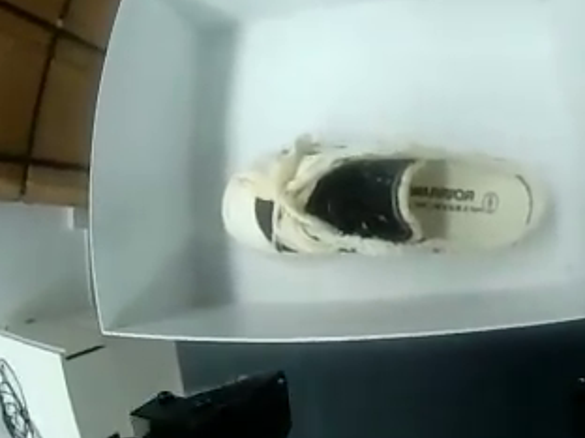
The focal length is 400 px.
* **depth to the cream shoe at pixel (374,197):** 26.7 centimeters
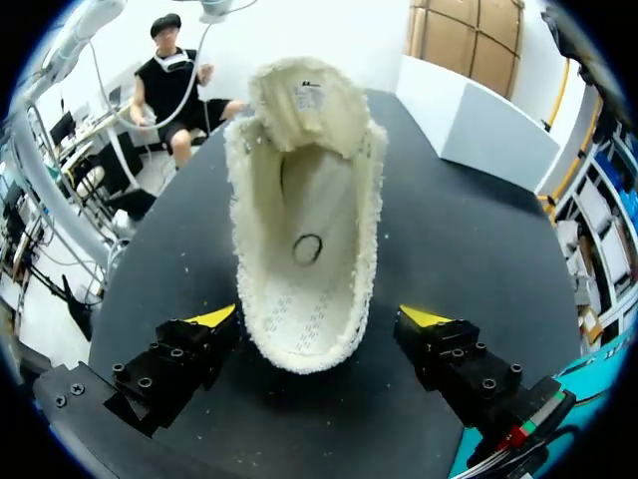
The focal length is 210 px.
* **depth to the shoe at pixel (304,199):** 19.7 centimeters
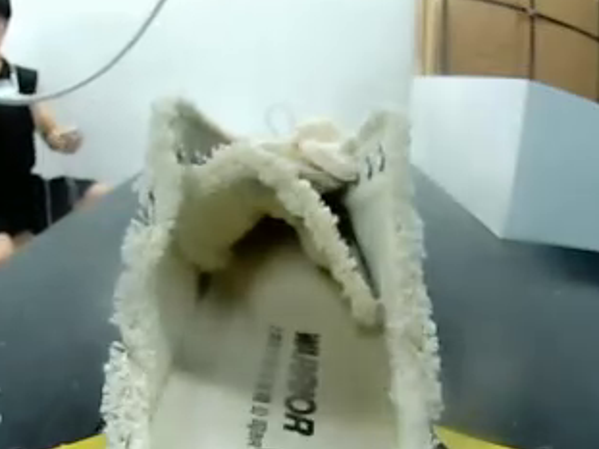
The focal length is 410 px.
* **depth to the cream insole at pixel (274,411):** 9.7 centimeters
